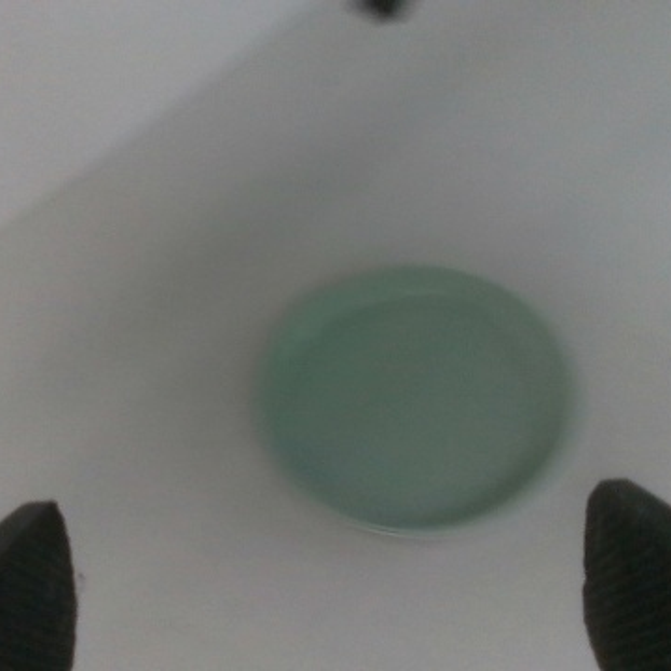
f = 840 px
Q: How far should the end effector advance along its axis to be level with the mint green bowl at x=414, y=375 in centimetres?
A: Roughly 38.1cm
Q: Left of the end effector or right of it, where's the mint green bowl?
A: Right
